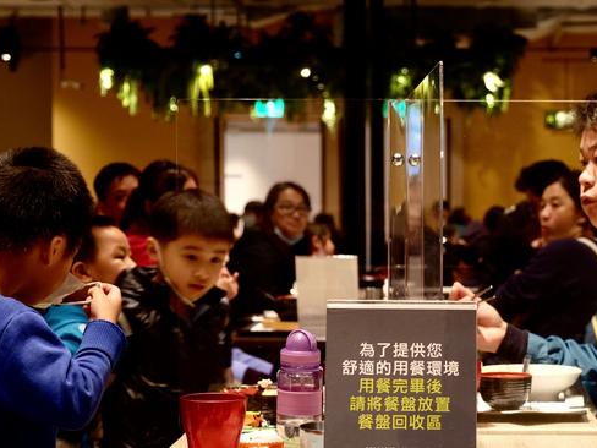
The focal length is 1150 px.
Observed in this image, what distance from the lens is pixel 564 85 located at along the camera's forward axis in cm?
776

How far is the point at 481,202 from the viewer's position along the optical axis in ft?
18.6

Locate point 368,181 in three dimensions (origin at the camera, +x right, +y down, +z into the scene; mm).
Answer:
(440, -264, 7201)

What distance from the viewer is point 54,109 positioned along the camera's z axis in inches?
298

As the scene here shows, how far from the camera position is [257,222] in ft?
16.0

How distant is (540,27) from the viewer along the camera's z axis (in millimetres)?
8288

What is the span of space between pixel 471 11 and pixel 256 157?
11.3 feet

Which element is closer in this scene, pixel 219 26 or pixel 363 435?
pixel 363 435

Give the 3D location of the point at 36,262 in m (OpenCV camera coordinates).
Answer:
(-0.47, 0.07, 2.10)

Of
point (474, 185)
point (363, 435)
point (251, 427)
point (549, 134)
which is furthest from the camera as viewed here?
point (474, 185)

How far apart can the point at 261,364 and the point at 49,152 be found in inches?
88.5

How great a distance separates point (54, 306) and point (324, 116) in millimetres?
1882

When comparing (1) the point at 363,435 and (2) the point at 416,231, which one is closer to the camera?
(1) the point at 363,435

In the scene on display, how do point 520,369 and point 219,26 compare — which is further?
point 219,26

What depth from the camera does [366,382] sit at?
1787 mm

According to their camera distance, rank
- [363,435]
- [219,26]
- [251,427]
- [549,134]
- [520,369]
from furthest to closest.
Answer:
[219,26], [549,134], [520,369], [251,427], [363,435]

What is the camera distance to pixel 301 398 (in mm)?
2175

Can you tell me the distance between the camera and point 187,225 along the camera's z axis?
143 inches

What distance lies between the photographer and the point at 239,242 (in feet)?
14.8

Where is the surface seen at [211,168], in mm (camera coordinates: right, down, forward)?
(-333, -212, 4402)

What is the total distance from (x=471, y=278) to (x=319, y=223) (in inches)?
54.5

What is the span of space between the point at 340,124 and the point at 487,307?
194 centimetres

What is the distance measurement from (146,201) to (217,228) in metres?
1.48
